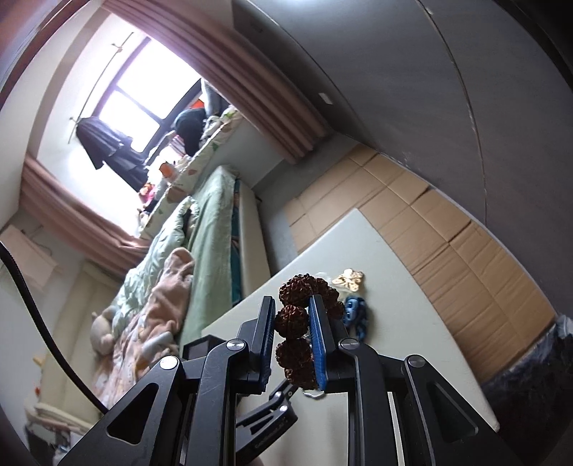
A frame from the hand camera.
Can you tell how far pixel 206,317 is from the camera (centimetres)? Roughly 53 cm.
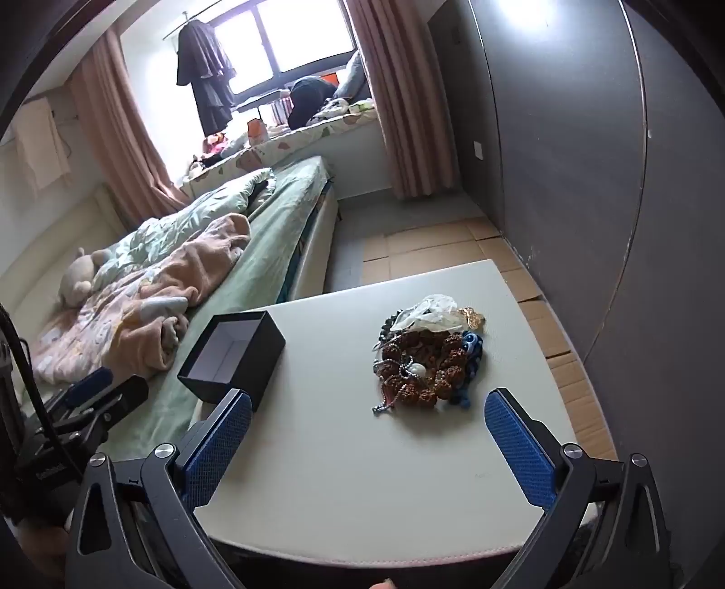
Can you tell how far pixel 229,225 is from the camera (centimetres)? Roughly 70 cm.
